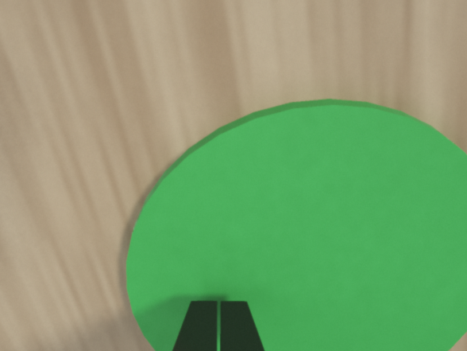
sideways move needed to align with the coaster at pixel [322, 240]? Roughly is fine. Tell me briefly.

Roughly 23 mm right.

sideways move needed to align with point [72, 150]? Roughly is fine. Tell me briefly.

Roughly 30 mm left.

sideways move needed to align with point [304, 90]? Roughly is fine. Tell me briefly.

Roughly 17 mm right.

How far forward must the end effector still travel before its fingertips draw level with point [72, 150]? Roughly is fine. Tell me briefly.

9 mm more.

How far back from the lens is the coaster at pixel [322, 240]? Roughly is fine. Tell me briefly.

It's 106 mm away.

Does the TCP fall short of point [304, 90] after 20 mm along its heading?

Nope

